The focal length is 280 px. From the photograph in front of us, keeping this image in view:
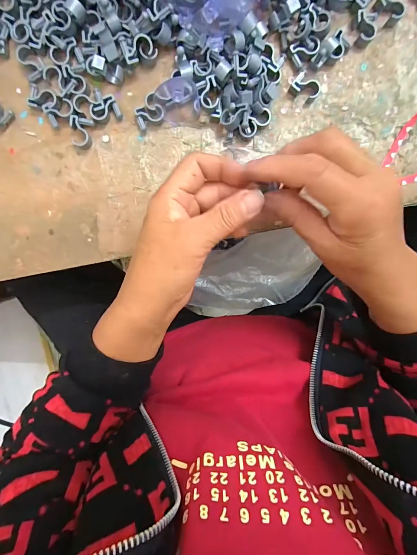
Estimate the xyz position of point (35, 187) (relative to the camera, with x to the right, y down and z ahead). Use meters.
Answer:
(-0.159, -0.083, 0.259)

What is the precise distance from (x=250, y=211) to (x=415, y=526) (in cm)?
18.7

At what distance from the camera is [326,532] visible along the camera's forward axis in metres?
0.149

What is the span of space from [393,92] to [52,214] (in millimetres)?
333

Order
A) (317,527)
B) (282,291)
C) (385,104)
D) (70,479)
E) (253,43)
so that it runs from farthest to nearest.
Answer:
(282,291) → (385,104) → (253,43) → (70,479) → (317,527)

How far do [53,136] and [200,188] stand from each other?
15.2cm

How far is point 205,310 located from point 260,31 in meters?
0.395

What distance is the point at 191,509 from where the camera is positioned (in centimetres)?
15.9

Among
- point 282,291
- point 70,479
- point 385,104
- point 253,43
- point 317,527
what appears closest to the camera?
point 317,527

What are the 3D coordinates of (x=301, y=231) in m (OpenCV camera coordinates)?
(0.065, -0.032, 0.196)

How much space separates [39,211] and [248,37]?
23.5 centimetres

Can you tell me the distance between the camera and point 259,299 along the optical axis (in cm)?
39.5

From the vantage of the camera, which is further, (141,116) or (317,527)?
(141,116)

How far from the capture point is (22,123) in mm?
252

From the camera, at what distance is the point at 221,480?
176 mm

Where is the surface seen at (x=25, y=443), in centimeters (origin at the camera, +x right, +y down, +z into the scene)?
(-14.9, 13.5, 22.9)

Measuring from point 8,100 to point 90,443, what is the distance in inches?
12.09

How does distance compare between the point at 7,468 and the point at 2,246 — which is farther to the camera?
the point at 2,246

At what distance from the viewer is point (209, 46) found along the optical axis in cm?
23.3

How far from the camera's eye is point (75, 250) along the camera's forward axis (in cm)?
26.4

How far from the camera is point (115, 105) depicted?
0.806 ft

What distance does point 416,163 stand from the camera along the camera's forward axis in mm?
266
